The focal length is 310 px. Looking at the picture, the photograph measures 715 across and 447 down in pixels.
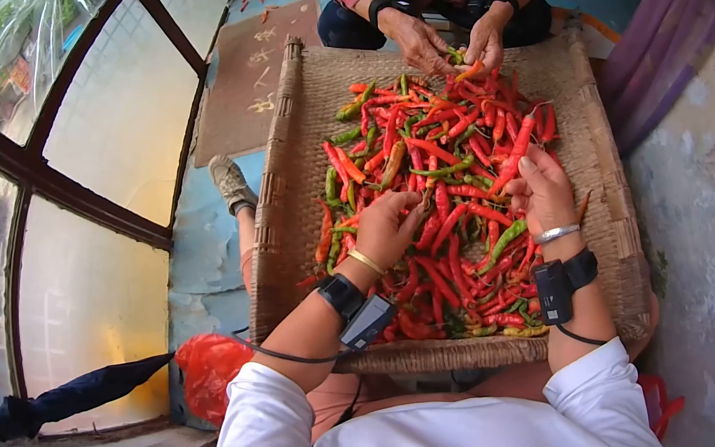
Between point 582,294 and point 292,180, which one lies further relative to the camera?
point 292,180

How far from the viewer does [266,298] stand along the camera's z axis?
0.41 metres

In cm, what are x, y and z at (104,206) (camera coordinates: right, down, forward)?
(-71.0, -1.9, 66.2)

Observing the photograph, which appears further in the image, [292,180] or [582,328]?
[292,180]

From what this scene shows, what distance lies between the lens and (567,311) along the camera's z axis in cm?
26.8

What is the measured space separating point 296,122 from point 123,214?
642mm

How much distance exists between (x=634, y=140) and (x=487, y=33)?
489mm

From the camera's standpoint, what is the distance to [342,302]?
35.6 centimetres

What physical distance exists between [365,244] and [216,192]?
78.7 cm

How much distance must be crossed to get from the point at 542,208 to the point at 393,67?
17.03 inches

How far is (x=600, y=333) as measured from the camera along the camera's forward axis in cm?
25.3

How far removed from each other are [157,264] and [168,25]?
0.93 metres

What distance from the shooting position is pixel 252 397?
0.899 ft

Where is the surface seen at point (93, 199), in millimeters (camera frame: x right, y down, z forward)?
(-723, -34, 625)

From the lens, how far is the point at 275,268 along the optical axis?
1.445 feet

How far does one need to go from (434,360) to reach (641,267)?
326 millimetres

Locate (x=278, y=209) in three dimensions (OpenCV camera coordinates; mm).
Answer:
(-121, -20, 466)

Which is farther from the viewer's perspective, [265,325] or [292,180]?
[292,180]

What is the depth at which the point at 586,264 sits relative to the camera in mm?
274

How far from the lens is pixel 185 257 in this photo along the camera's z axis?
0.92 meters

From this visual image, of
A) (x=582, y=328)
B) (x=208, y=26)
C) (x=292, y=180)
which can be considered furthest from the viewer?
(x=208, y=26)

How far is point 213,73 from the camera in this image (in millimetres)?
1170

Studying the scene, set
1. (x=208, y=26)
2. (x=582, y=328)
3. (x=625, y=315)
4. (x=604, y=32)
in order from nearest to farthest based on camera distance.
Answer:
(x=582, y=328) < (x=625, y=315) < (x=604, y=32) < (x=208, y=26)
